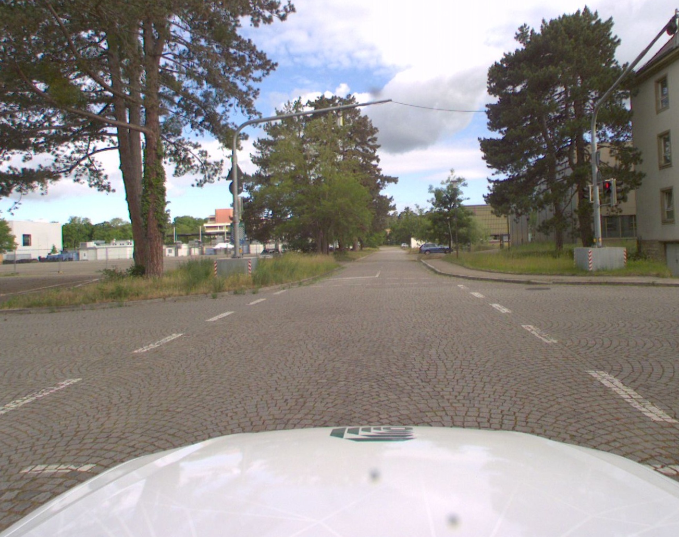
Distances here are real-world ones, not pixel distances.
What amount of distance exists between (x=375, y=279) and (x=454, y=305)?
10.6 meters

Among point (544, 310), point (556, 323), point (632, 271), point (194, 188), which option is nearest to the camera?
point (556, 323)

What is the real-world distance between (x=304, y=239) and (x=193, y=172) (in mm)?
28309

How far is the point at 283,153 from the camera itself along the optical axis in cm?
4900

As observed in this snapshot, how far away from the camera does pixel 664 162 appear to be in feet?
100

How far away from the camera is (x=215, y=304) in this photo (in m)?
14.2

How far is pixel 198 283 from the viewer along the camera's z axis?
17.7 m

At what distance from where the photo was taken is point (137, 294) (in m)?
16.1

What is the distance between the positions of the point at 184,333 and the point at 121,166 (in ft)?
43.7

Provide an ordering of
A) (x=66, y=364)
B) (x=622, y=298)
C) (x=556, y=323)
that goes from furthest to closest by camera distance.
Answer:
(x=622, y=298), (x=556, y=323), (x=66, y=364)

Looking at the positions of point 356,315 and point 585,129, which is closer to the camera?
point 356,315

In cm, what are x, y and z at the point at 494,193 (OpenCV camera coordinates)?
(1087, -518, 3436)

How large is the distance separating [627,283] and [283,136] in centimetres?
4103

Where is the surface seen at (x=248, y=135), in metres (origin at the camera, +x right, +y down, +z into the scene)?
(-4.81, -7.04, 26.92)

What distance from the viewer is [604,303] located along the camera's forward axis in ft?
35.6

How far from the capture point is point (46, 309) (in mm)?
14430

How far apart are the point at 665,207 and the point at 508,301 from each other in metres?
25.5

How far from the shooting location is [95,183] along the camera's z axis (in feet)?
83.4

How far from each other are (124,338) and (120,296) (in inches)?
276

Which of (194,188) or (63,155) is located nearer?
(63,155)

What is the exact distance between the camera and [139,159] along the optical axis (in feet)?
70.8

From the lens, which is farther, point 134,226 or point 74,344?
point 134,226

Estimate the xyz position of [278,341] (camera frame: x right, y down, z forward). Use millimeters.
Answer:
(-948, 1109, 8107)
